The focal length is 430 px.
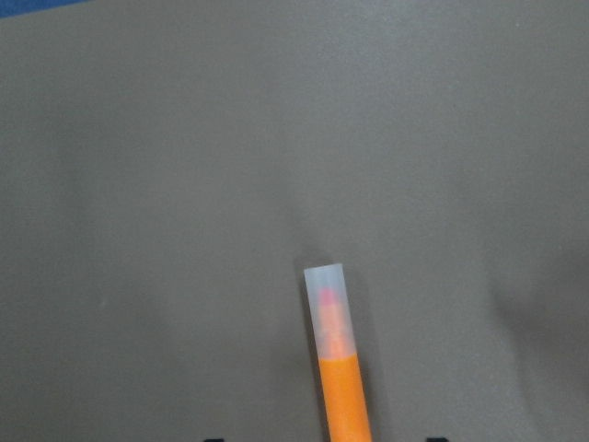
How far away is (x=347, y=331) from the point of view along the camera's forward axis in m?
0.170

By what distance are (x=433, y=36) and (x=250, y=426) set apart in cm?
18.7

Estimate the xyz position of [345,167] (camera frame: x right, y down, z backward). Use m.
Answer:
(0.022, -0.024, -0.186)

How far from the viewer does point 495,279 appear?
0.182 meters

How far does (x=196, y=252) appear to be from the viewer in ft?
0.591

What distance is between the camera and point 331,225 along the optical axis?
183 millimetres

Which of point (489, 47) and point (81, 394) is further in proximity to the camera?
point (489, 47)

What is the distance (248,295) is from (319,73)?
0.102m

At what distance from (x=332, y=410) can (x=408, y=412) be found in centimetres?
3.4

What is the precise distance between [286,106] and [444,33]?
0.079m

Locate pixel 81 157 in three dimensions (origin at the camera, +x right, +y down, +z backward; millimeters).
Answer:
(-92, -28, -183)

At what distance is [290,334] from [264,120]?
9.3 cm

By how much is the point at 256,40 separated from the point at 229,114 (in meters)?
0.036

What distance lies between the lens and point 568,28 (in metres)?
0.196

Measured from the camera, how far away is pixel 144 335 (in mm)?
176

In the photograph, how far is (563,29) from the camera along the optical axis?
196 mm

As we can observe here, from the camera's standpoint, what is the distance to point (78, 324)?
0.176m

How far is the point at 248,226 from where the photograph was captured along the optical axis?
0.182 m

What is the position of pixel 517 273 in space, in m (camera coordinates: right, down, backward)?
(0.096, 0.022, -0.183)
